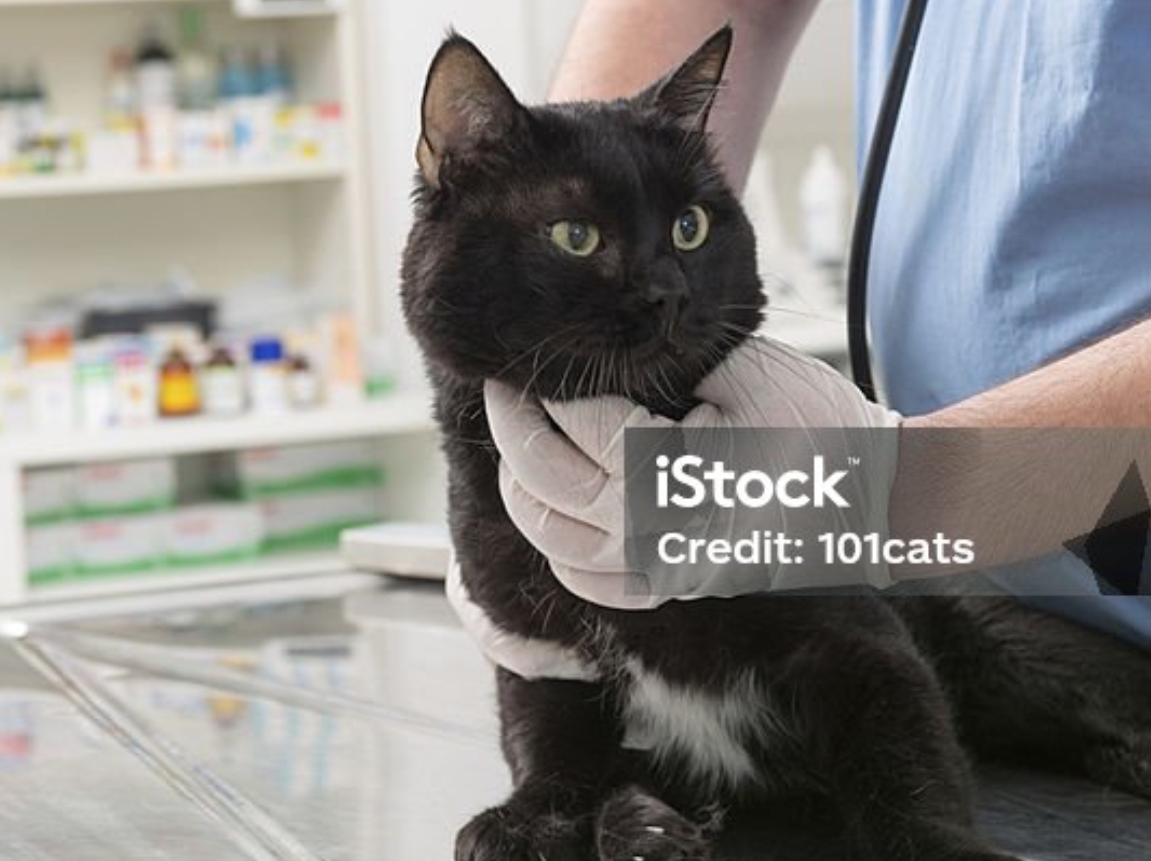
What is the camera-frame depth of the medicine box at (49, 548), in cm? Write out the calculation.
Edge pixels: (53, 520), (52, 583)
True span across the view ≈ 10.3 cm
Span in the image = √((53 − 52)² + (583 − 520)²) = 63 px
Focal length ≈ 2110 px
Depth = focal length × true span ÷ span in the image = 2110 × 10.3 ÷ 63 = 345.0 cm
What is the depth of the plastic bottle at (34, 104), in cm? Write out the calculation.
Edge pixels: (33, 65), (33, 141)
True span across the view ≈ 13.0 cm
Span in the image = 141 − 65 = 76 px
Depth = focal length × true span ÷ span in the image = 2110 × 13.0 ÷ 76 = 360.9 cm
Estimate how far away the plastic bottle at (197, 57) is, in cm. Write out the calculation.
Edge pixels: (197, 5), (197, 109)
True span across the view ≈ 18.7 cm
Span in the image = 109 − 5 = 104 px
Depth = focal length × true span ÷ span in the image = 2110 × 18.7 ÷ 104 = 379.4 cm
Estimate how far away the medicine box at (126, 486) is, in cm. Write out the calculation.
Edge pixels: (73, 490), (178, 481)
True span across the view ≈ 17.4 cm
Span in the image = √((178 − 73)² + (490 − 481)²) = 105 px
Depth = focal length × true span ÷ span in the image = 2110 × 17.4 ÷ 105 = 349.7 cm
